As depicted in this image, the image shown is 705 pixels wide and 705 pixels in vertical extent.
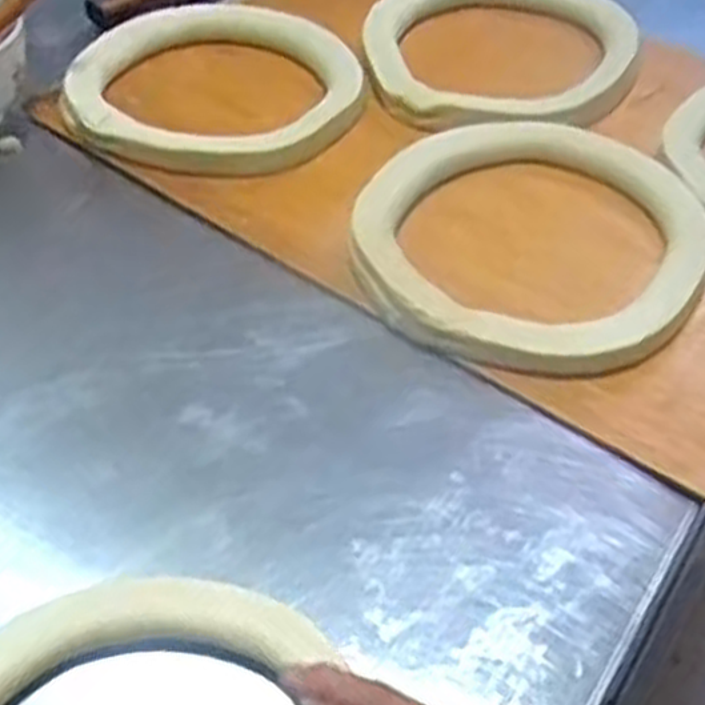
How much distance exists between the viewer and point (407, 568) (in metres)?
0.517

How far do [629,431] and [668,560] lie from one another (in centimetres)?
8.2

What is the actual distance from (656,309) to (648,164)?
15.4 centimetres

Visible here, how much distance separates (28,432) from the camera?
59.5 cm

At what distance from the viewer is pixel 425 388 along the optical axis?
599mm

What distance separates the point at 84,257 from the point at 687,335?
404mm

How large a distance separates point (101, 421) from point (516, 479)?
24.0 centimetres

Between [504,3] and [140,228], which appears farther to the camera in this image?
[504,3]

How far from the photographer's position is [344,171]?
774 millimetres

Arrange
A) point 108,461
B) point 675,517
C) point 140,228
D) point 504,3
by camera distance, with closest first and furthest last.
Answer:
point 675,517 < point 108,461 < point 140,228 < point 504,3

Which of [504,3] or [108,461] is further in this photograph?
[504,3]

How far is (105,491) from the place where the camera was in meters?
0.564

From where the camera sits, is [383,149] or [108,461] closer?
[108,461]

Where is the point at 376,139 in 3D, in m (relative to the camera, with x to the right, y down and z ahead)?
(0.019, -0.167, 0.796)

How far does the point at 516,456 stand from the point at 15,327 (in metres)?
0.330

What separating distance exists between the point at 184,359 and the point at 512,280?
8.64 inches

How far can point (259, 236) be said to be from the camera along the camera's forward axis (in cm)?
71.6

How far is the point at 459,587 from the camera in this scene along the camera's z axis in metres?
0.505

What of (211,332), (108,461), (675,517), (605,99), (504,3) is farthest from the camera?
(504,3)

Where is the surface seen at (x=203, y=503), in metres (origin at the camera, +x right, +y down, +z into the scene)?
(-0.080, 0.081, 0.557)

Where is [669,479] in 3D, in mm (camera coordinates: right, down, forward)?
(170, 68, 541)

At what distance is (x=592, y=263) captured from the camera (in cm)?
68.5

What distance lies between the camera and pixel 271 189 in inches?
29.44
